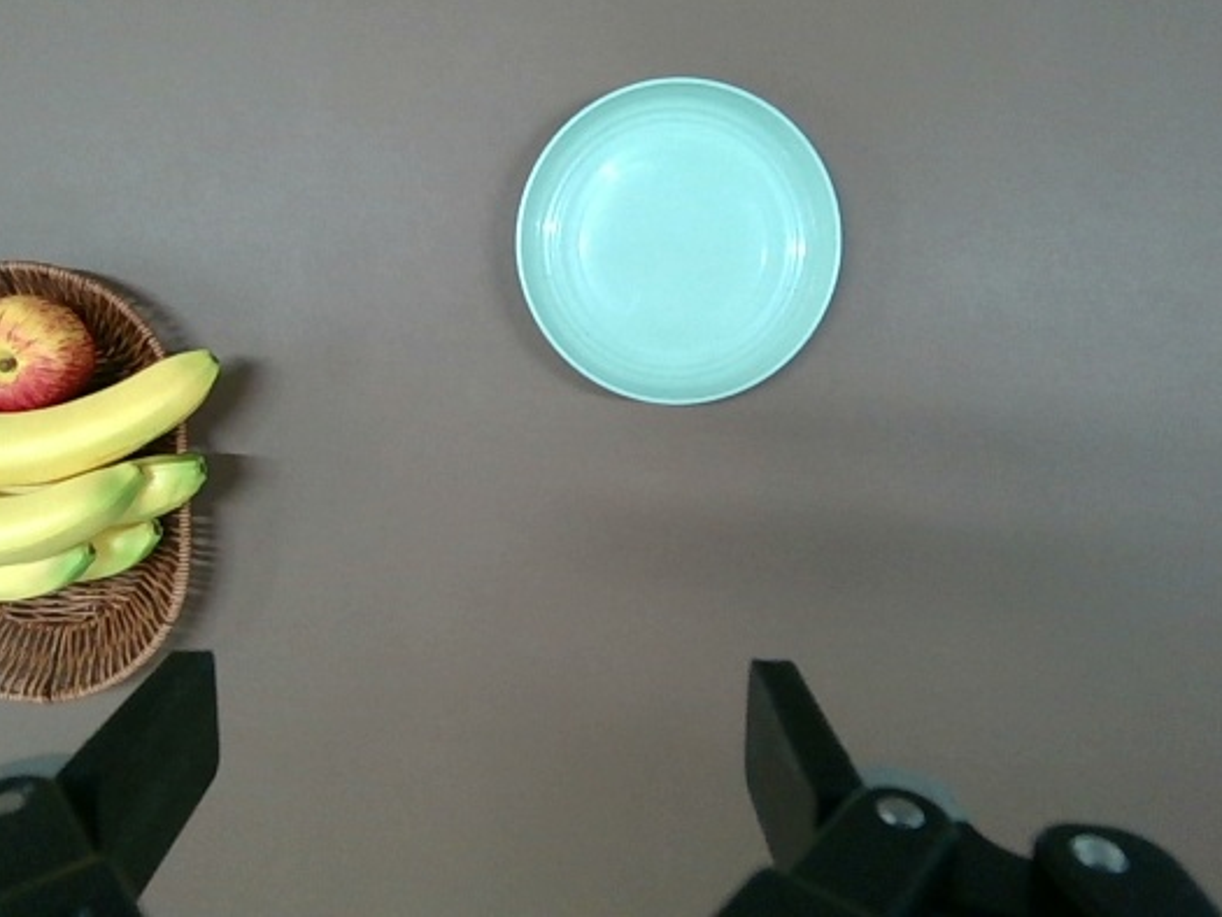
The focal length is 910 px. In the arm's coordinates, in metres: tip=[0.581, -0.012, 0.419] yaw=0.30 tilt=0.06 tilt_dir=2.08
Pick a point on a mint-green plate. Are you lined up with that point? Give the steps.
Mint-green plate: pixel (680, 231)
Spot straight below the gripper: (534, 444)
Error right in the image ≈ 0.095 m
Error up in the image ≈ 0.134 m
Image right, in the arm's axes = (cos(yaw), sin(yaw)) = (cos(0.30), sin(0.30)) = (0.955, 0.296)
Image up, in the arm's axes = (-sin(yaw), cos(yaw)) = (-0.296, 0.955)
Move = error right × image right + error up × image up = 0.095 × (0.955, 0.296) + 0.134 × (-0.296, 0.955) = (0.051, 0.156) m
New position = tip + move = (0.581, -0.012) + (0.051, 0.156) = (0.632, 0.144) m
Length of the move = √(0.051² + 0.156²) = 0.164 m
Lined up (within 0.02 m)? 0.164 ≥ 0.02, so no
